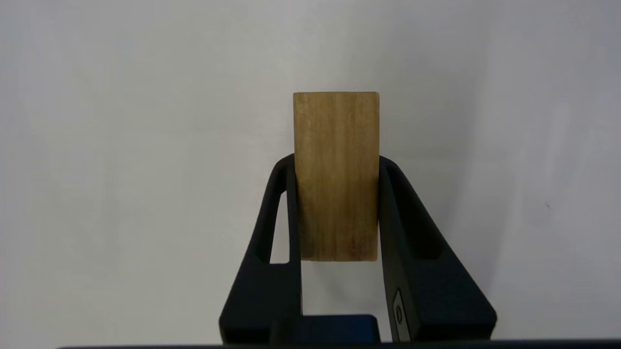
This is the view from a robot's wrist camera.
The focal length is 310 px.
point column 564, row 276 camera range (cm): 15.1
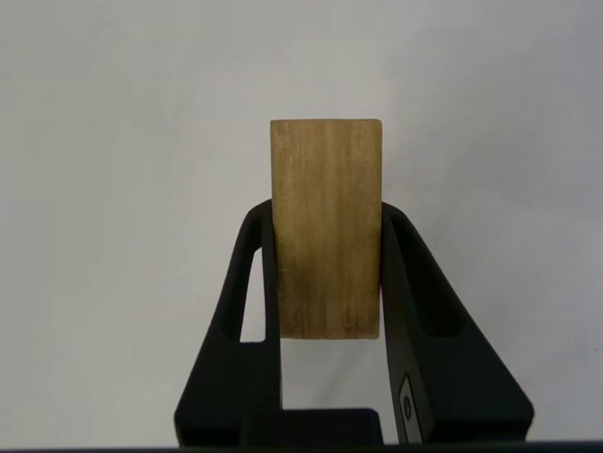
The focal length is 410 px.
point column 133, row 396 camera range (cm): 21.9
